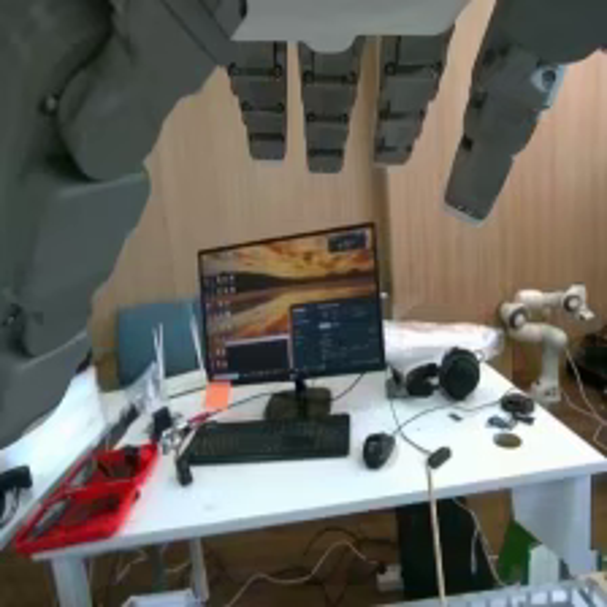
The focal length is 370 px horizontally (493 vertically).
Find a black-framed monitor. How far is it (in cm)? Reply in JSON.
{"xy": [299, 307], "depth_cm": 110.7}
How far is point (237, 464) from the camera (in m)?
0.927
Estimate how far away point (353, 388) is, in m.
1.203
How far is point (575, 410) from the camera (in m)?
2.488
